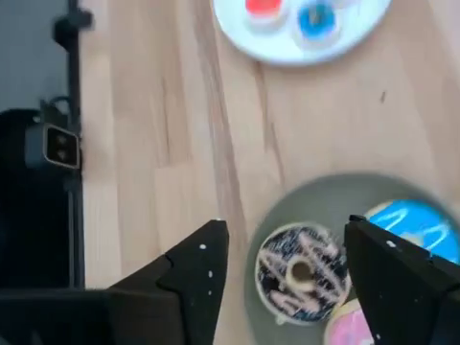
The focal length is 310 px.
[request] hey which is nearer the gripper tips, the grey plate @ <332, 195> or the dark brown drizzled donut @ <302, 271>?
[reply] The dark brown drizzled donut
[request] For a student exercise: find the displacement, in the gripper frame, from the fingertips to the larger blue donut @ <415, 228>.
[reply] Right: 11.6 cm / down: 7.2 cm / forward: 12.0 cm
[request] left/right distance from the fingertips to the pink donut @ <356, 329>
[reply] Right: 6.4 cm
